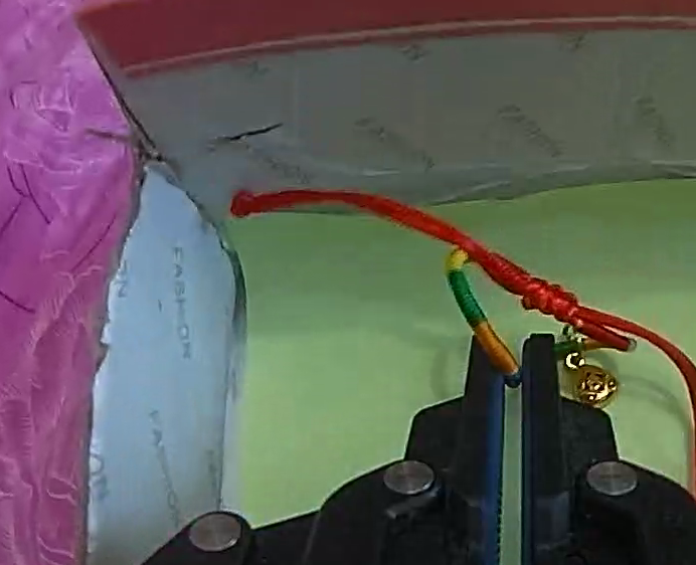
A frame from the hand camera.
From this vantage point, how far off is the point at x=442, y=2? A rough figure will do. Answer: I'd estimate 0.08 meters.
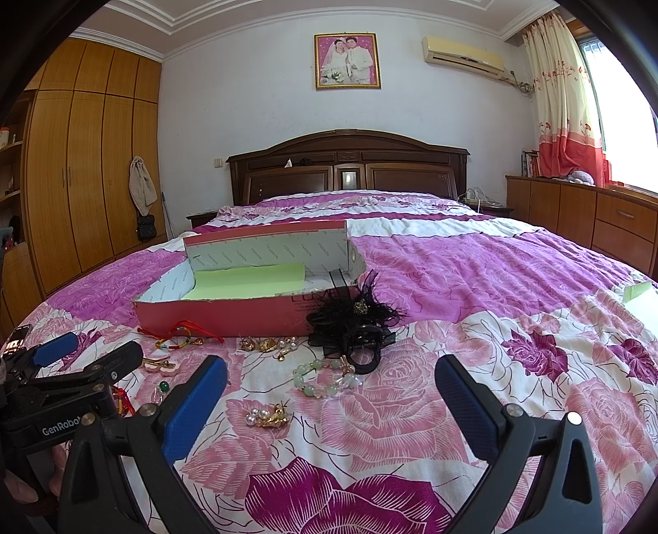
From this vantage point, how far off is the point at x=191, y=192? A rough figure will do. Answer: I'd estimate 2.04 meters.
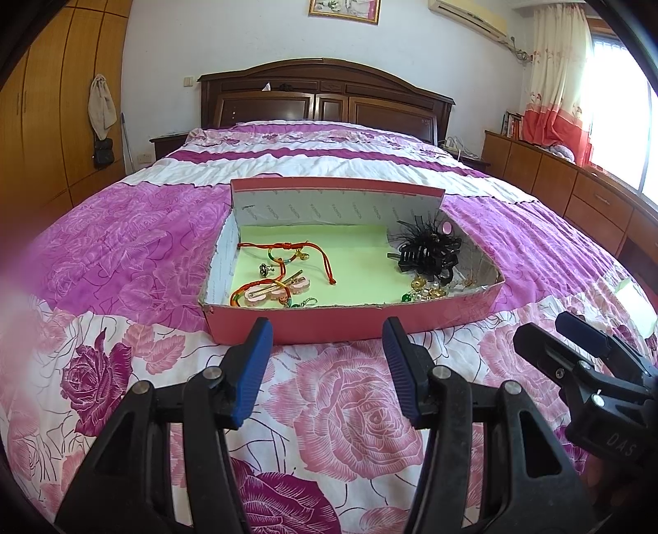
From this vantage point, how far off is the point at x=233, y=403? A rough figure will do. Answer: I'd estimate 0.07 meters.
